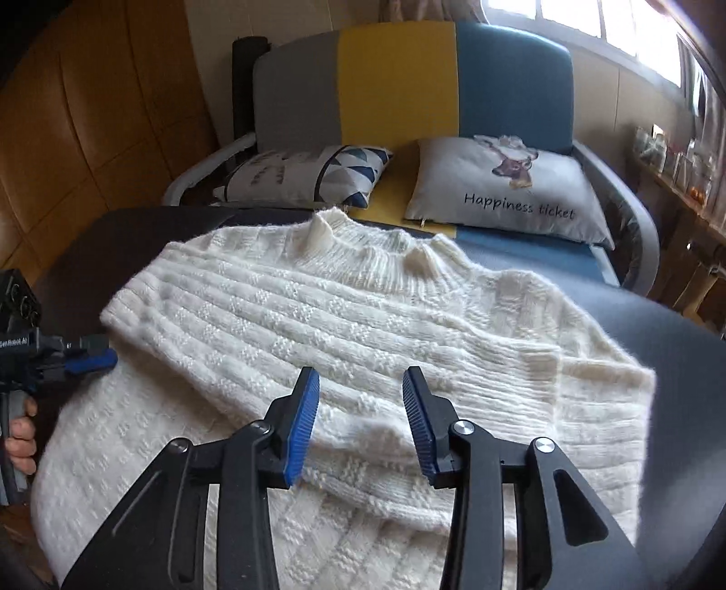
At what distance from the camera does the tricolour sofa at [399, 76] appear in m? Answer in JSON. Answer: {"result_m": 0.616}
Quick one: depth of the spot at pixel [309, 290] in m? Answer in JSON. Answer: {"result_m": 0.191}
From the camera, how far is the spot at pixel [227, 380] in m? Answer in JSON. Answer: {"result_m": 0.146}
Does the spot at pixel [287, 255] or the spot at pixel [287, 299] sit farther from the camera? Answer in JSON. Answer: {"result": "spot at pixel [287, 255]"}
